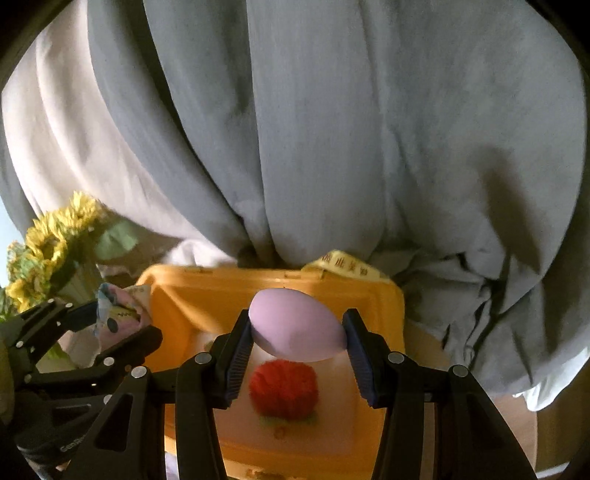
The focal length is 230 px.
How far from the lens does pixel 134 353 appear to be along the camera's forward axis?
4.01 inches

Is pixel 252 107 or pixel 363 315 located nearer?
pixel 252 107

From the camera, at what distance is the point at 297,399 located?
19.7cm

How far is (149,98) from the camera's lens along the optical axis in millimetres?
148

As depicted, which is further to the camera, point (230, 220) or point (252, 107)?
point (230, 220)

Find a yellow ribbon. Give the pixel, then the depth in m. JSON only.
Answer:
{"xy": [347, 266], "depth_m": 0.201}

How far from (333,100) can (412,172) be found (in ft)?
0.42

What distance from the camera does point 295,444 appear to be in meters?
0.20

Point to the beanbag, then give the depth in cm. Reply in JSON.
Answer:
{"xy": [118, 314], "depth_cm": 11.3}

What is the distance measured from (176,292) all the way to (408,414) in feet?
0.91

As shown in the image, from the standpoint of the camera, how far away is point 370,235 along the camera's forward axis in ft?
0.84

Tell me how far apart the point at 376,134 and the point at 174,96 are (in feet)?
0.65

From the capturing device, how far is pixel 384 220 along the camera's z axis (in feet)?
0.84

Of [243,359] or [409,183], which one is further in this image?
[409,183]

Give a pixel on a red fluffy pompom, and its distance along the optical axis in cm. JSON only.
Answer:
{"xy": [283, 390], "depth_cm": 20.2}

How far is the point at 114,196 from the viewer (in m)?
0.28

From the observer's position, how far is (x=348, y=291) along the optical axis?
217 mm

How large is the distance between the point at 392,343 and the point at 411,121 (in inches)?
7.94

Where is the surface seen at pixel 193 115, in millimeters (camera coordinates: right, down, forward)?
(-104, -137, 177)

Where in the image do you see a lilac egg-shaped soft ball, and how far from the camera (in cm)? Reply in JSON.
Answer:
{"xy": [295, 331], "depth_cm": 10.0}

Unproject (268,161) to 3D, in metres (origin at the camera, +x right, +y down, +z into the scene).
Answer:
(-0.027, -0.085, 0.195)
